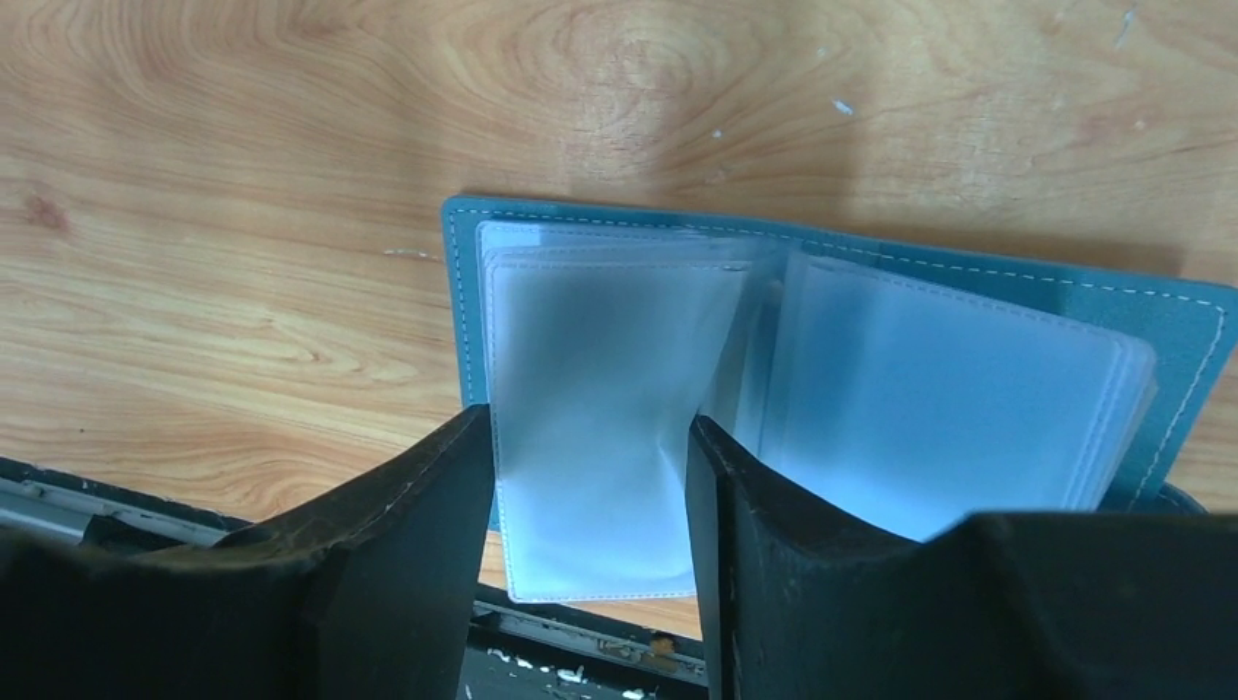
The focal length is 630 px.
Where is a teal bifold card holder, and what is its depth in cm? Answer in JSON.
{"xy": [948, 382], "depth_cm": 10.9}
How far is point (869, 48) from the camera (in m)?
0.117
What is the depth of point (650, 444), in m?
0.151
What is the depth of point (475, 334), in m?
0.163
